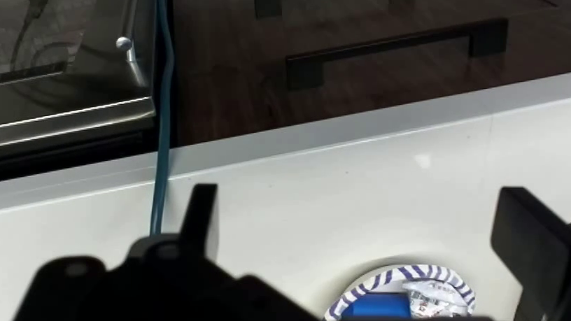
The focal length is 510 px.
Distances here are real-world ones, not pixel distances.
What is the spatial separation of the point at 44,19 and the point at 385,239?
42.8cm

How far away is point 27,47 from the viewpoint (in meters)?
0.497

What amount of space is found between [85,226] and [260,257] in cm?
15.0

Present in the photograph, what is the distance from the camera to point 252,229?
0.430 m

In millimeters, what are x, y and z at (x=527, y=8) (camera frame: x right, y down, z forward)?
(256, -162, 557)

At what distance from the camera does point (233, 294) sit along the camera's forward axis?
93 millimetres

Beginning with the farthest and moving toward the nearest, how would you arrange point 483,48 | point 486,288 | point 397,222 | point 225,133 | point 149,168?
point 486,288, point 483,48, point 397,222, point 225,133, point 149,168

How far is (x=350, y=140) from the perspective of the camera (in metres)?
0.403

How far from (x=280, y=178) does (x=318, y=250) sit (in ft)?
0.297

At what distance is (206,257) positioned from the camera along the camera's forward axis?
0.408 feet

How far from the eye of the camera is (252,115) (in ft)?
1.445

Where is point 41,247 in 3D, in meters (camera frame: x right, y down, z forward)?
(-0.194, 0.070, 0.400)

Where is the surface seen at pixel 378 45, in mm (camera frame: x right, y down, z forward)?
(88, -110, 496)

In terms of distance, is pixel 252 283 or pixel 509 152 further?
pixel 509 152

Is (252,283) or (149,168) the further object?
(149,168)

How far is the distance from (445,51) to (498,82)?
2.66 inches

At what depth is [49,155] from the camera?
1.328 ft

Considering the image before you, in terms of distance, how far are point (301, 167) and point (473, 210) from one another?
0.173 metres

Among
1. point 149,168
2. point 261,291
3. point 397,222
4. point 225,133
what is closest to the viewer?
point 261,291

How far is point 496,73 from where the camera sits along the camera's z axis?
461 millimetres

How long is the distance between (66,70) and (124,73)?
0.062m

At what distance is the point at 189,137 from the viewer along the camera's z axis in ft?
1.377
